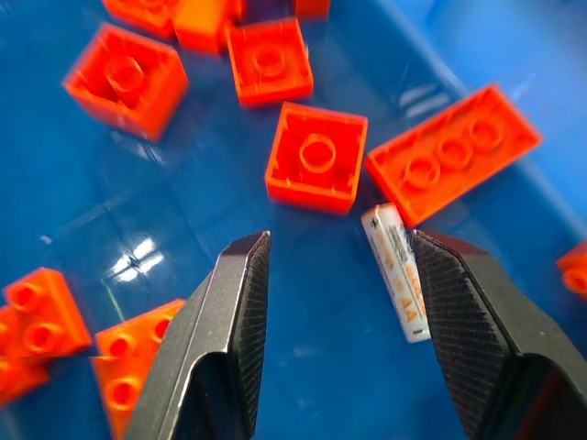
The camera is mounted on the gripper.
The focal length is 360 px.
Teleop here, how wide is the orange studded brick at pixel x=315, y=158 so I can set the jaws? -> 3.4 cm.
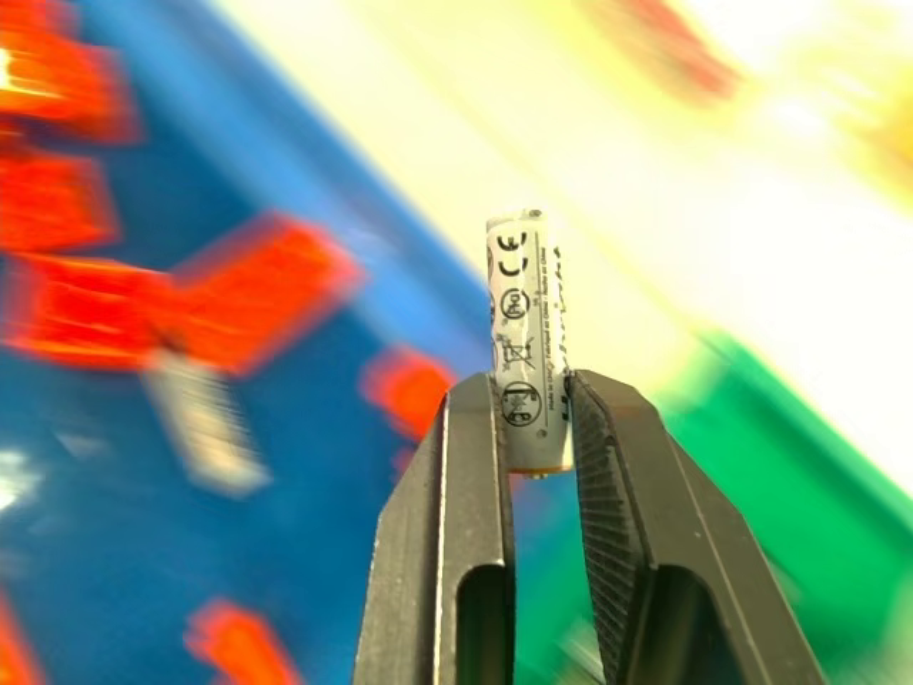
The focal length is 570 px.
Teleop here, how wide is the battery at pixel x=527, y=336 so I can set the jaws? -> 1.3 cm.
